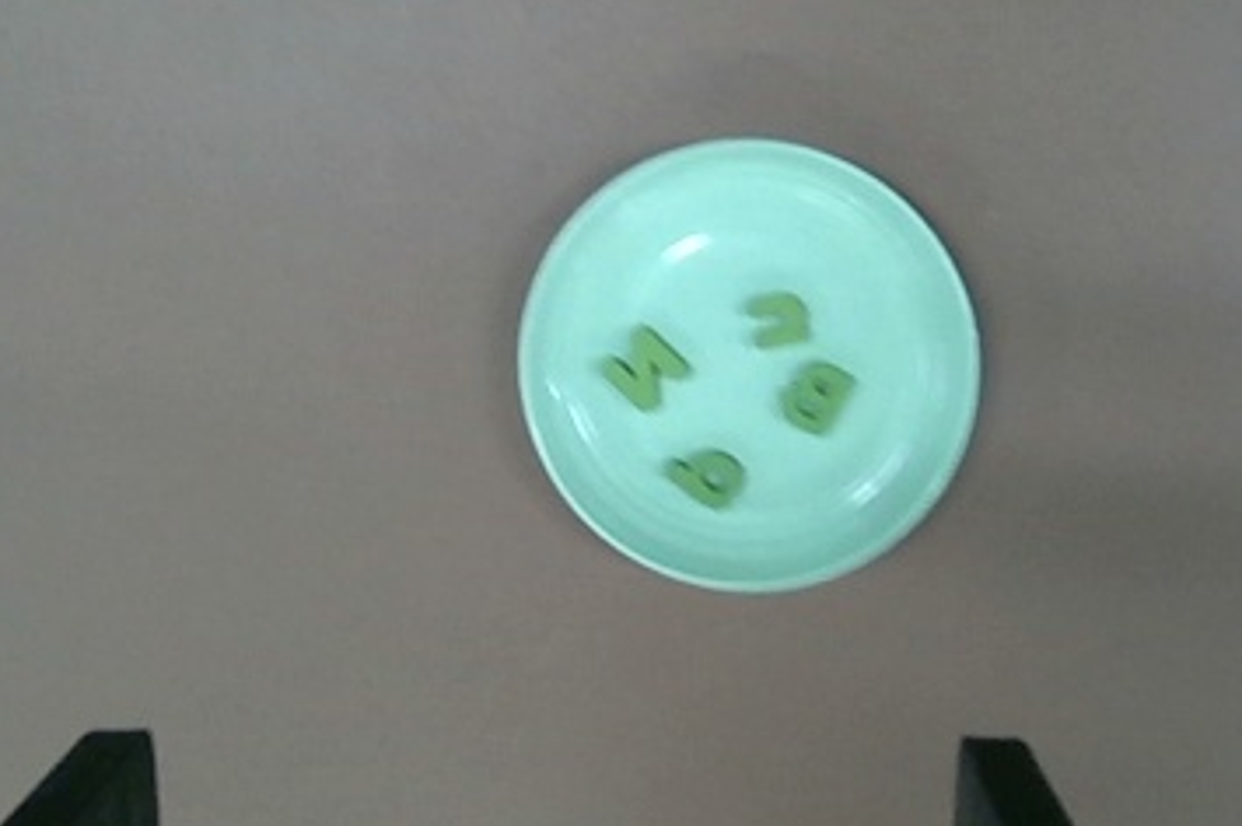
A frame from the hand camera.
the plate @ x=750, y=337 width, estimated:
20.1 centimetres
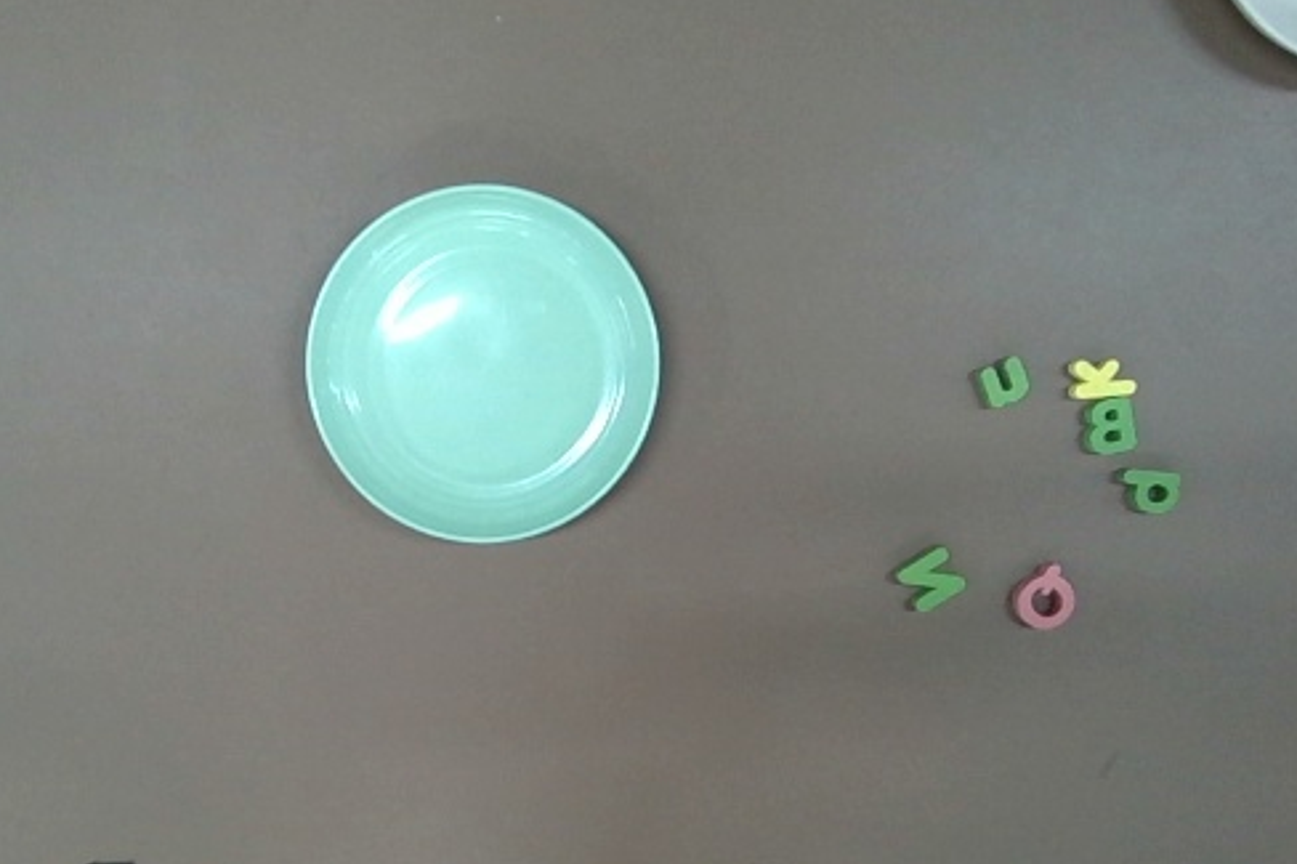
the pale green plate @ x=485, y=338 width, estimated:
19.9 centimetres
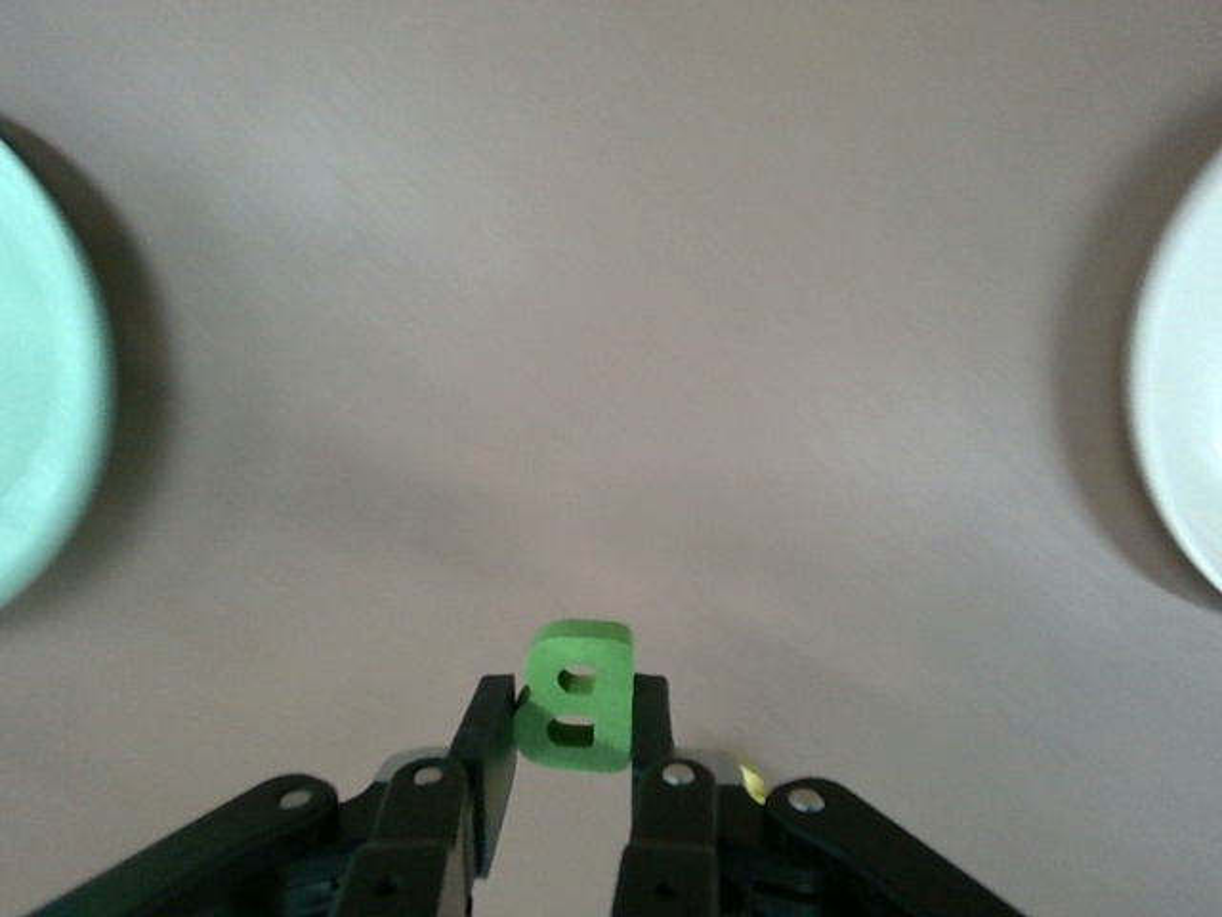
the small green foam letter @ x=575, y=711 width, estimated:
2.2 centimetres
